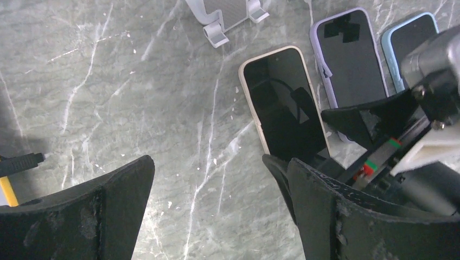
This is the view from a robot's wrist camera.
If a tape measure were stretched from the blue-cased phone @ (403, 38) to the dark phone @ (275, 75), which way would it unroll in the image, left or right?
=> left
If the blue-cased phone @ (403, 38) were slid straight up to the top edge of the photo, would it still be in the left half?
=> no
